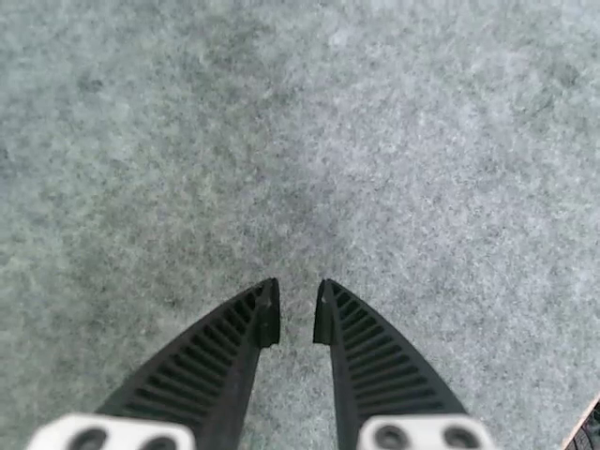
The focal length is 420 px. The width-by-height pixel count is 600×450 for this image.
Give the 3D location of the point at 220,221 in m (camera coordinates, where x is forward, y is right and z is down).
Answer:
(0.147, -0.031, -0.001)

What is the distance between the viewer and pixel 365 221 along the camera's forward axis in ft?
0.526

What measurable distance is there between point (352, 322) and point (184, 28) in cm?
12.1

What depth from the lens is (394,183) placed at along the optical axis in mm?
166

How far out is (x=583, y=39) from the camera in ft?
0.655

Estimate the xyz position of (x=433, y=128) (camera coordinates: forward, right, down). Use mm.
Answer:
(173, 51, -40)

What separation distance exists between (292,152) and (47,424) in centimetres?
11.7

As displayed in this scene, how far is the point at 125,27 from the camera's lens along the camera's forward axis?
0.491ft

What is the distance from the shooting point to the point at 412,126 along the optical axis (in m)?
0.171

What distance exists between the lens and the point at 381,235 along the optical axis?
161mm

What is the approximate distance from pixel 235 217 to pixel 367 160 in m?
0.055

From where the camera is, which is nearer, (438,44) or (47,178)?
(47,178)

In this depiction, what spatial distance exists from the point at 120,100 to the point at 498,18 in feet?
0.535

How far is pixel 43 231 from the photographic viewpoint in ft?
0.439

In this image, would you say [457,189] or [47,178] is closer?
[47,178]

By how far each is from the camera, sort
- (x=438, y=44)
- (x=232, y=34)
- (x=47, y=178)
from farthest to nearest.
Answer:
(x=438, y=44) > (x=232, y=34) > (x=47, y=178)

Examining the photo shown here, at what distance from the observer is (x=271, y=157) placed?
0.155 metres

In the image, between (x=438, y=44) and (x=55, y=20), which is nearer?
(x=55, y=20)

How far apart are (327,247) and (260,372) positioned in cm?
4.9

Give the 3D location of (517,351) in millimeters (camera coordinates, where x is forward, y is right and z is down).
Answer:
(167, 82, 49)

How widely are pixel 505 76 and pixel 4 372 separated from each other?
0.216m

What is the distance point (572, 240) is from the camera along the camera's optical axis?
18.1cm

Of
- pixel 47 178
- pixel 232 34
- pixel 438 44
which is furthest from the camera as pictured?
pixel 438 44
